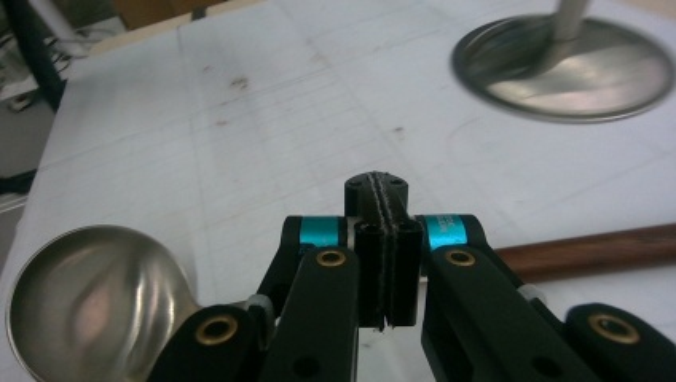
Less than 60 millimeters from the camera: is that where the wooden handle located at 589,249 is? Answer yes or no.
No.

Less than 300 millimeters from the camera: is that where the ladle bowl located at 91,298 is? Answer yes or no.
Yes.

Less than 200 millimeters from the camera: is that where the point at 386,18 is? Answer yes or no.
No.

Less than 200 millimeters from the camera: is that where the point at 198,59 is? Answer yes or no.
No.

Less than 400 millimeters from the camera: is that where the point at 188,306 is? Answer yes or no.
Yes.

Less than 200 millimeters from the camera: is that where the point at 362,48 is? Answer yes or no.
No.

